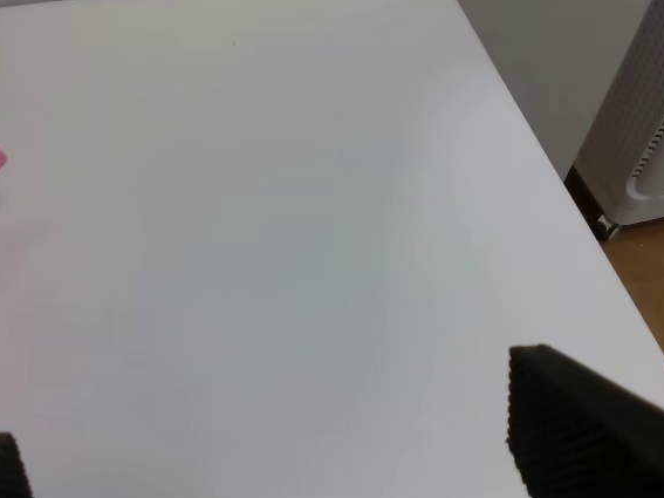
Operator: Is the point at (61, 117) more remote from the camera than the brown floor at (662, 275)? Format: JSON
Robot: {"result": false}
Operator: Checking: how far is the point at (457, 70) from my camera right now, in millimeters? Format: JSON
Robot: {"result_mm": 534}
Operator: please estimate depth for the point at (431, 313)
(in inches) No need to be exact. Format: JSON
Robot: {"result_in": 15}
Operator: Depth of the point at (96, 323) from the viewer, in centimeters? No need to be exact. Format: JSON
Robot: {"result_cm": 39}
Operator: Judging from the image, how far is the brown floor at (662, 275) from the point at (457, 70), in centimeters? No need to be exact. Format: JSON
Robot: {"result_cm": 108}
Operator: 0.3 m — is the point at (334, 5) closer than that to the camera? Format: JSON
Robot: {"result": false}
